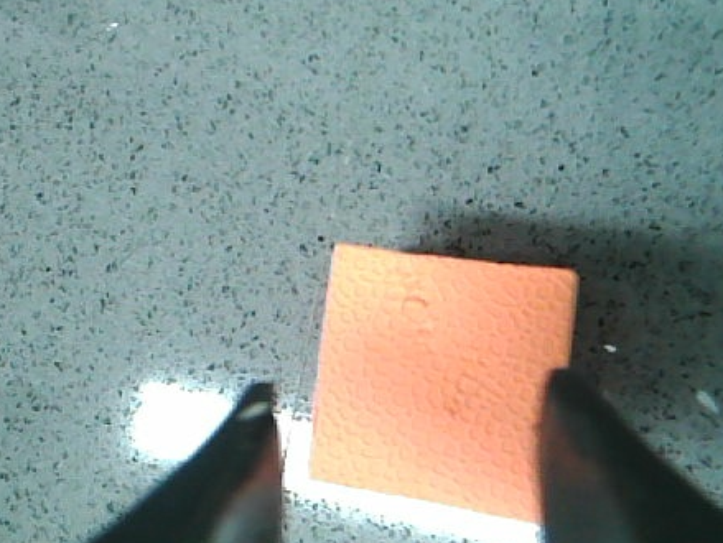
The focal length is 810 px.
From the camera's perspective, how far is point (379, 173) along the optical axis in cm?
26.5

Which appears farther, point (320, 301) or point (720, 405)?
point (320, 301)

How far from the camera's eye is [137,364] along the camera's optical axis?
0.931 feet

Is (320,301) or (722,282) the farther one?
(320,301)

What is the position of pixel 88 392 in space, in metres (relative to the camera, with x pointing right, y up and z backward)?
(-0.093, -0.041, -0.288)

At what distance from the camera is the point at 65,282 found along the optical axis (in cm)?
29.2

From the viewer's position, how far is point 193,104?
28.3 cm

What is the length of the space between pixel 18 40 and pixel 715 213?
9.78 inches

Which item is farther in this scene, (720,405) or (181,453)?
(181,453)

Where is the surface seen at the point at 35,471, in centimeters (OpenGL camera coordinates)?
(-11.1, -6.8, -29.2)

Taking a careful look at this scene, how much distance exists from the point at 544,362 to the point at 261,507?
118mm

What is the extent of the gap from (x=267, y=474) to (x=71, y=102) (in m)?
0.241

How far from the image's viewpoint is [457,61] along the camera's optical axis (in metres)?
0.260

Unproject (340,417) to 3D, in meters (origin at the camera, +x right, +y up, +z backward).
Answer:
(-0.005, -0.035, -0.200)

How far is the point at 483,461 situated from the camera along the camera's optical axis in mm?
191

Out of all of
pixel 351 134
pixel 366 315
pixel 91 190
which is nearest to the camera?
pixel 366 315

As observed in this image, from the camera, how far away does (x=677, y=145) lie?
0.241m

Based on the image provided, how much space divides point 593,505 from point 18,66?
0.922 feet

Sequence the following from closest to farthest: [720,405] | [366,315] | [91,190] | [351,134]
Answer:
1. [366,315]
2. [720,405]
3. [351,134]
4. [91,190]

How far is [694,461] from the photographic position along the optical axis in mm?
237

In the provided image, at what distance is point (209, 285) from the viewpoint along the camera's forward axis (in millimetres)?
278

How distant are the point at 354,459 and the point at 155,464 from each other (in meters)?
0.107
